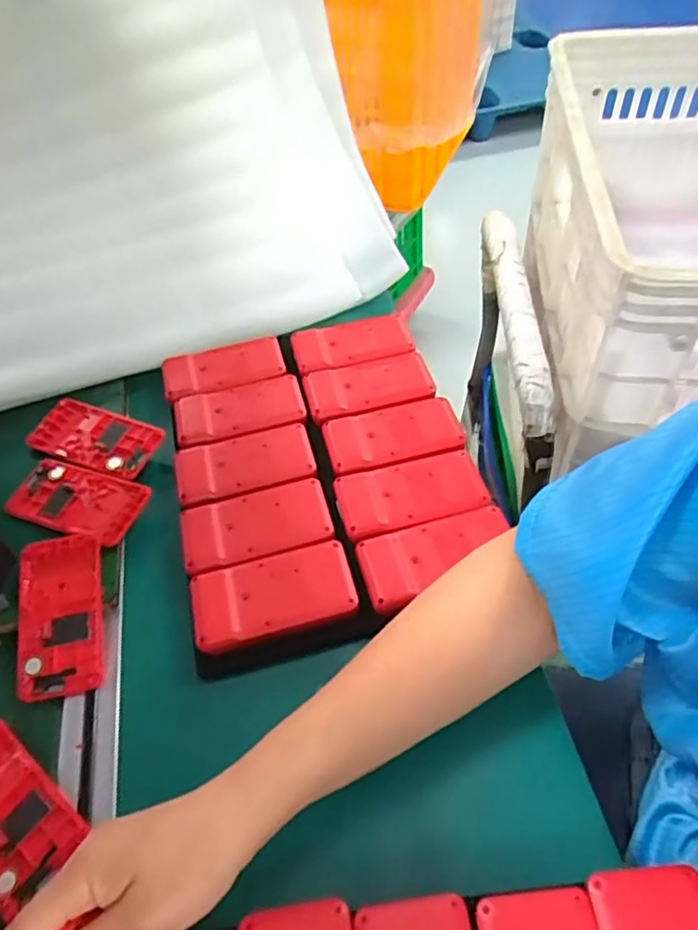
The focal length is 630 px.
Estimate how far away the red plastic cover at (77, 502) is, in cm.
53.8
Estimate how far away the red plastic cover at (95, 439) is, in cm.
58.0
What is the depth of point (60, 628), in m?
0.47
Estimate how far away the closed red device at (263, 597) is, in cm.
47.7
